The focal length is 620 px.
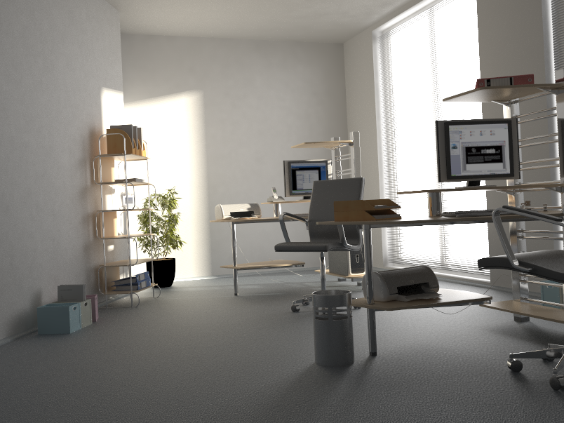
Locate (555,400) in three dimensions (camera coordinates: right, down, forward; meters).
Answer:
(1.09, 0.76, 2.51)

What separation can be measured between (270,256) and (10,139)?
412 centimetres

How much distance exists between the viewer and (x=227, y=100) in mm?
7788

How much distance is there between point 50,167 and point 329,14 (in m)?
3.69

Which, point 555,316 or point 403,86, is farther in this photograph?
point 403,86

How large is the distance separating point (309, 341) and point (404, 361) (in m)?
0.75

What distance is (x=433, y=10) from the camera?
645 centimetres

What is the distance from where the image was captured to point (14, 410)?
270 cm

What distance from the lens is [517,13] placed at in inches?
205

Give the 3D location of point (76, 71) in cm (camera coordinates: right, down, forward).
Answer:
(-183, -124, 549)

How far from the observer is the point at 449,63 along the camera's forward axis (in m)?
6.45

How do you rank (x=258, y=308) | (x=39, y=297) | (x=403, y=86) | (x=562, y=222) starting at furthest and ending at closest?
(x=403, y=86), (x=258, y=308), (x=39, y=297), (x=562, y=222)

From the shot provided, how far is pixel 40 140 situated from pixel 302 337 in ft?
8.44

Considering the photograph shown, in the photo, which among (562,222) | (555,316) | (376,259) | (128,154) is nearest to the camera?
(562,222)

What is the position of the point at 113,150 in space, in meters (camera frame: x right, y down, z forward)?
(-1.56, -0.57, 5.76)

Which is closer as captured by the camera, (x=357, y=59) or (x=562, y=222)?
(x=562, y=222)

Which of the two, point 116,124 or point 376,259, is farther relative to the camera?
point 376,259

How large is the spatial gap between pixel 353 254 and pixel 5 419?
12.8ft

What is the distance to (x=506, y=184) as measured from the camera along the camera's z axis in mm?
5448

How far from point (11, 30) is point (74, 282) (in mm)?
2089

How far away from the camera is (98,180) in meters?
5.70

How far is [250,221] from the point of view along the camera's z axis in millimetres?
6004

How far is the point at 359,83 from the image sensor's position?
795 cm
